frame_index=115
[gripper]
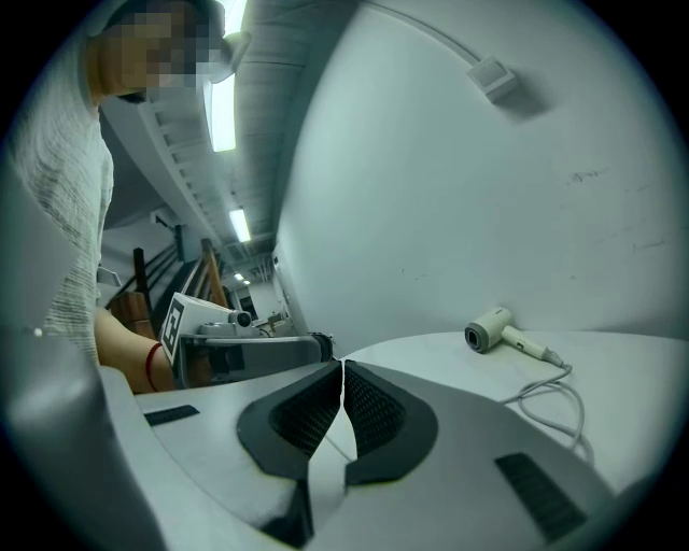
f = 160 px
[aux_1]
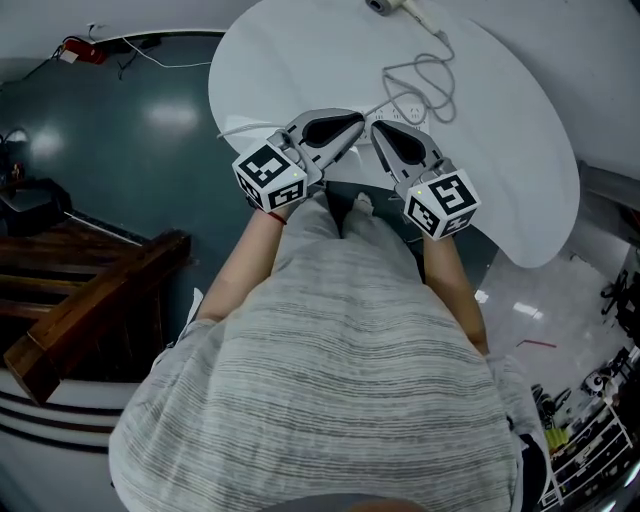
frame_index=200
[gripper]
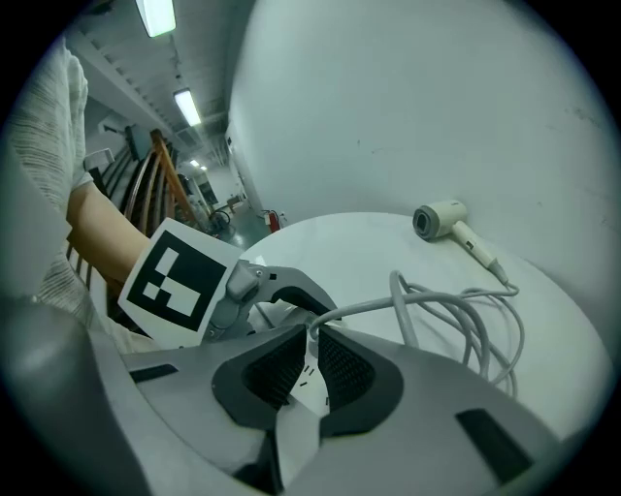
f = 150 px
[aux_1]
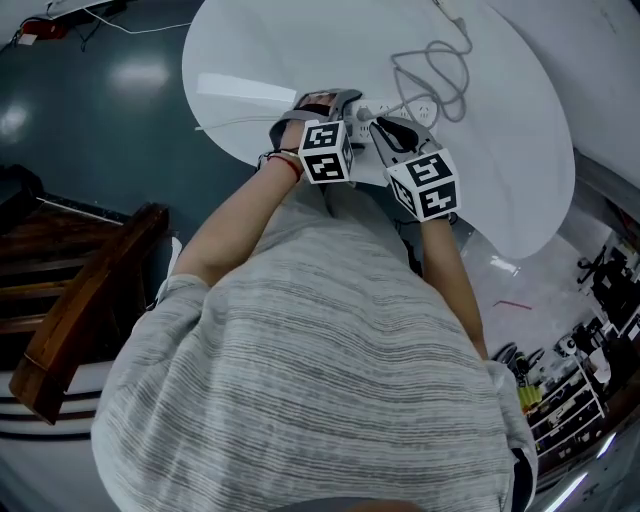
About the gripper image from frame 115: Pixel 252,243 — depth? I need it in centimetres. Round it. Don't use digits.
Three hundred forty-one centimetres.
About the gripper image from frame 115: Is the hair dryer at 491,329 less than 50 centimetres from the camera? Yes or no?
Yes.
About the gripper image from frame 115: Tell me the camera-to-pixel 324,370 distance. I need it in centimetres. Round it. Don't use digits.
Nine centimetres.
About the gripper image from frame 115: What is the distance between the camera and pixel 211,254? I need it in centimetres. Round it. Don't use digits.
Two hundred twenty-six centimetres.
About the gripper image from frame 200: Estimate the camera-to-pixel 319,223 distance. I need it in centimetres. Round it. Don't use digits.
Forty-six centimetres.
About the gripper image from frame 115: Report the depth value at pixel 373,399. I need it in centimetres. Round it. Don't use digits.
Seven centimetres.
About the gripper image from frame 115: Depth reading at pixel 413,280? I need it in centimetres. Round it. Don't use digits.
Fifty-seven centimetres.
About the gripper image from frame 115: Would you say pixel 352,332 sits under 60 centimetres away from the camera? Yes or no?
No.
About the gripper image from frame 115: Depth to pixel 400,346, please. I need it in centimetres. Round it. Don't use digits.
Forty-eight centimetres.
